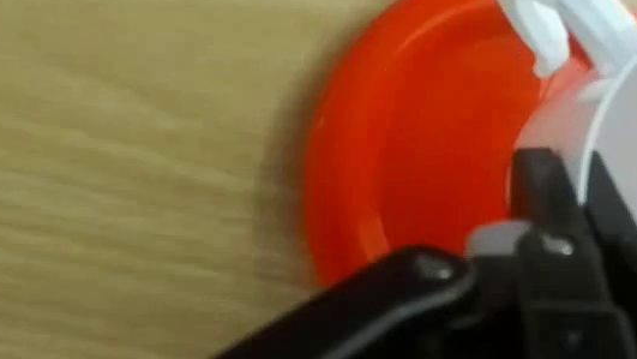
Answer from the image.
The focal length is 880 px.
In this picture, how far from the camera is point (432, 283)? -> 11.7 cm.
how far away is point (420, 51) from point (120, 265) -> 10.6 cm
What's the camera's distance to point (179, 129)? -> Somewhere near 25.9 cm.
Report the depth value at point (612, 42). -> I'd say 17.3 cm.
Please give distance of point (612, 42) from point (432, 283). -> I'd say 8.2 cm.
